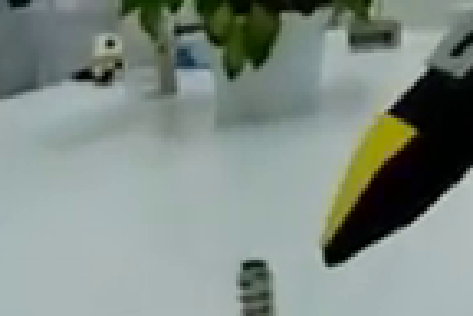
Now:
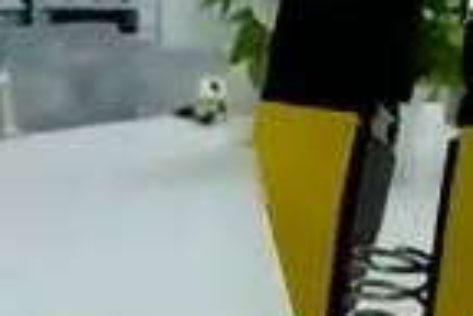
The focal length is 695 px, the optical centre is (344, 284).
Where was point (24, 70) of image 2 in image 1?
out of view
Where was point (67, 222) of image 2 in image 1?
out of view
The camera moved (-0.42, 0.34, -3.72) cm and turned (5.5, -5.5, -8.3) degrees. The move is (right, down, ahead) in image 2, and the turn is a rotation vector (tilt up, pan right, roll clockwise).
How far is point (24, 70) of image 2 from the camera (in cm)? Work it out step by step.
In image 1: out of view, so can't triangulate
Depth by eye ≈ 214.9 cm
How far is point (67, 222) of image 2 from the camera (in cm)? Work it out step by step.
In image 1: out of view, so can't triangulate
Depth by eye ≈ 65.2 cm
